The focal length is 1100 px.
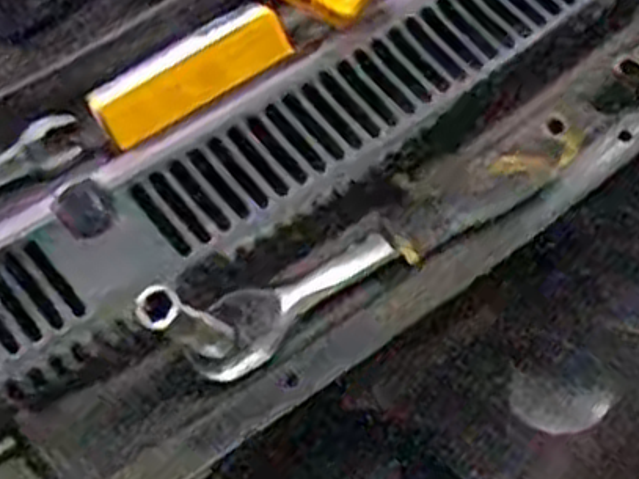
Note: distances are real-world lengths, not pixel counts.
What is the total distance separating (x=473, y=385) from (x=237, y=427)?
186 mm

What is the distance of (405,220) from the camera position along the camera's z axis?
0.450 meters

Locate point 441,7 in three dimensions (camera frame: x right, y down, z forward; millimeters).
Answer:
(53, -101, 469)

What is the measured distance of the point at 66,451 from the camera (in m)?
0.445

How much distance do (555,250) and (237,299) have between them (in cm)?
25.3

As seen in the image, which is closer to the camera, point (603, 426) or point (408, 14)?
point (408, 14)

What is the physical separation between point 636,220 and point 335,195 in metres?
0.260

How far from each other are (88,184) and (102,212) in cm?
1.3

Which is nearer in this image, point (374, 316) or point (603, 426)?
point (374, 316)

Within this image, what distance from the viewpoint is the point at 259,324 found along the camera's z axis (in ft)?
1.456

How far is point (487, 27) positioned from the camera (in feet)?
1.537

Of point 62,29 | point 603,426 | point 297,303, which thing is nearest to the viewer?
point 297,303

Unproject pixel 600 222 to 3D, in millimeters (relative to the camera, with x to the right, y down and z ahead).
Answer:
(164, -10, 635)

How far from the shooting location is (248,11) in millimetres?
473

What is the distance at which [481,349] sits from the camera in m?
0.603

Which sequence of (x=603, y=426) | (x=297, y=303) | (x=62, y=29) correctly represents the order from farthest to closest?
(x=603, y=426) → (x=62, y=29) → (x=297, y=303)

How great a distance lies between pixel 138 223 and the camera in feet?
1.435

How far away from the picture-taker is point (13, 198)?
45.9cm

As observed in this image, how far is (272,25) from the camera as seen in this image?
47.0 cm

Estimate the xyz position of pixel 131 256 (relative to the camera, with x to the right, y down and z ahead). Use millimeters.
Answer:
(-73, 6, 434)

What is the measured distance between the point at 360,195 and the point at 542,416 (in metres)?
0.202

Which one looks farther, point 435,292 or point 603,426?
point 603,426

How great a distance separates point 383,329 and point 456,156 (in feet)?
0.254
